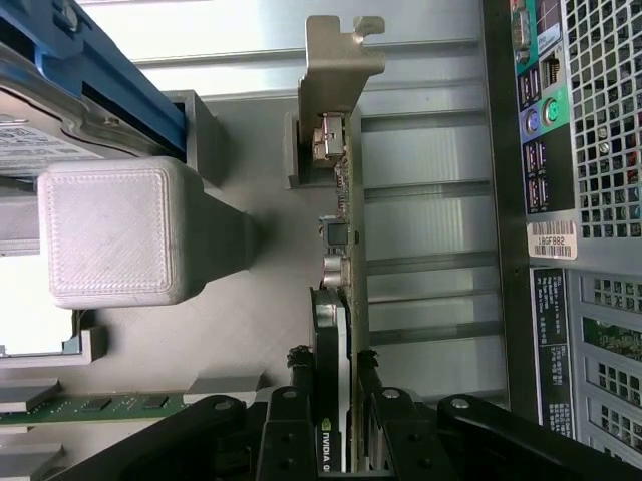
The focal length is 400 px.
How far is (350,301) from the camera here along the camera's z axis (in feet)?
0.47

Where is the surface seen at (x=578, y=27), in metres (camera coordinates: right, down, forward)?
(0.105, -0.089, 0.159)

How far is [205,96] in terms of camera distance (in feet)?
0.73

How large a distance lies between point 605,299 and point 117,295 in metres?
0.20

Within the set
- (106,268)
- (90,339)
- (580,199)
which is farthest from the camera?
(90,339)

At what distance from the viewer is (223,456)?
0.10 meters

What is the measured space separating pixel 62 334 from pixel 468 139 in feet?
0.79

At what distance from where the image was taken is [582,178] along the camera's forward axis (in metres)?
0.16

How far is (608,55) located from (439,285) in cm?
12.8

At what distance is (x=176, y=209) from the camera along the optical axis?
7.5 centimetres

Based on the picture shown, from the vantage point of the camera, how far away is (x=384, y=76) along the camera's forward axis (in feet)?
0.73

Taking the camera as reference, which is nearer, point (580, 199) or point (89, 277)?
point (89, 277)

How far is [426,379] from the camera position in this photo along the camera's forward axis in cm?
22.5

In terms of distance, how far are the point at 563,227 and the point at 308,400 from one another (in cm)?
14.4

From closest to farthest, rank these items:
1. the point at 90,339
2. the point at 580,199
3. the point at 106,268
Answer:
the point at 106,268
the point at 580,199
the point at 90,339

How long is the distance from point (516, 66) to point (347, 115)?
122 mm

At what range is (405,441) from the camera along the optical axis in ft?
0.27

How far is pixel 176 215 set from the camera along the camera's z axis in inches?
2.97

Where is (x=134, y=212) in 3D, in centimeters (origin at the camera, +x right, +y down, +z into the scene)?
(-3.5, -0.6, 7.4)

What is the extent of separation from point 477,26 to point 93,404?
0.29 meters

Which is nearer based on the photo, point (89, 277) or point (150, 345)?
point (89, 277)

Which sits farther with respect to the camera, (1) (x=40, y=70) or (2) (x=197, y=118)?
(2) (x=197, y=118)

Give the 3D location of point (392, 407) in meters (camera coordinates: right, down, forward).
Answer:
(0.018, 0.041, 0.100)
